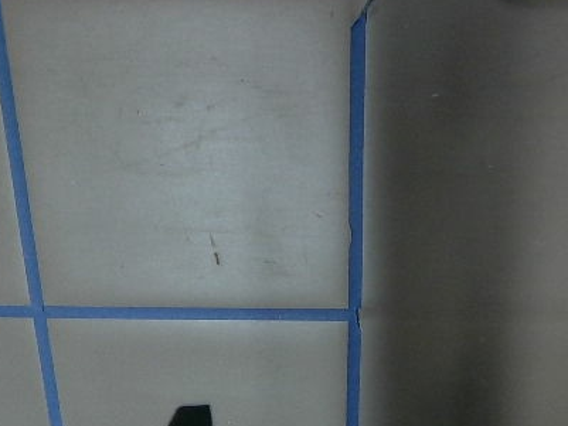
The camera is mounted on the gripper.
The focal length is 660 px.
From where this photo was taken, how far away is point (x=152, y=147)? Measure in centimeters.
47.6 centimetres
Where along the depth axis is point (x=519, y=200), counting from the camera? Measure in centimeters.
45.9 centimetres
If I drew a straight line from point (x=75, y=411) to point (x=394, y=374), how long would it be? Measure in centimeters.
25.8 centimetres
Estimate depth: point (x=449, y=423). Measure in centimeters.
52.2 centimetres
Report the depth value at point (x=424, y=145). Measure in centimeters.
45.4 centimetres
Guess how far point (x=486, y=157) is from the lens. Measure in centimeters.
45.2 centimetres
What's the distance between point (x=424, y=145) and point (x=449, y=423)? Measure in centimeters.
23.0 centimetres
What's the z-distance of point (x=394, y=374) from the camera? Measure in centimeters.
51.3 centimetres
